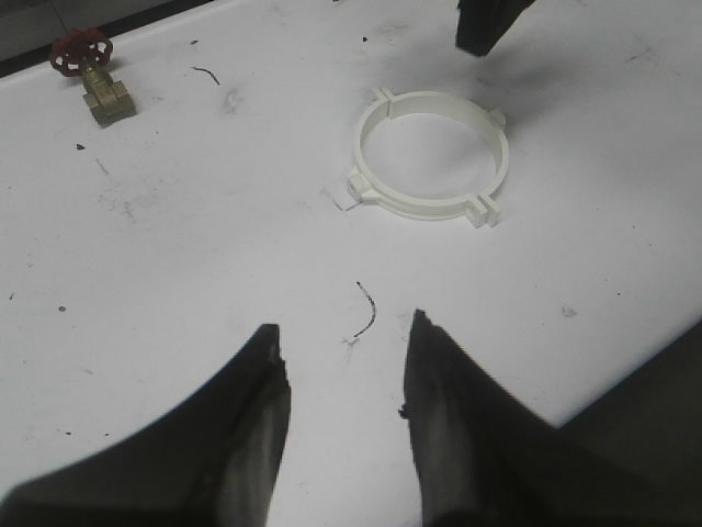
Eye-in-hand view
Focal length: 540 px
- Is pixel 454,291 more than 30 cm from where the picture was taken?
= Yes
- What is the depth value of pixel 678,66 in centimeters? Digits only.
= 49.5
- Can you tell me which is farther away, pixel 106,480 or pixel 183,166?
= pixel 183,166
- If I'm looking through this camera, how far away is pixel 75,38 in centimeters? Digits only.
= 43.9
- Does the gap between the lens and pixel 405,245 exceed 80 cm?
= No
